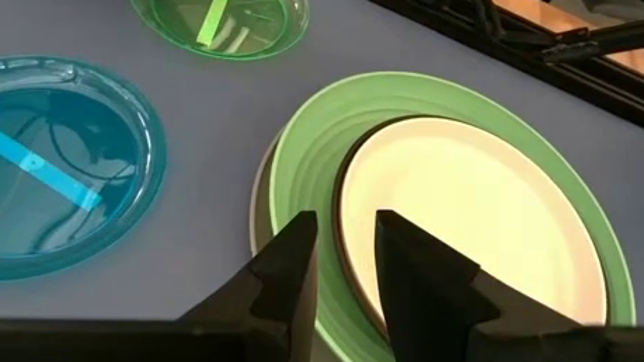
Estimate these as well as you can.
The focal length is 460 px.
Q1. To withdraw sideways from the white plate at 480,229, should the gripper move to the left or to the right?
a) right
b) left
A1. b)

Q2. Hey, in this wrist-cam shot, is the large light green plate at 312,159 down or up from the white plate at 480,229?
a) up
b) down
A2. a)

Q3. Taking the white plate at 480,229 as the fixed target, in which direction, right or left, must the large light green plate at 312,159 travel within the frame?
a) right
b) left
A3. a)

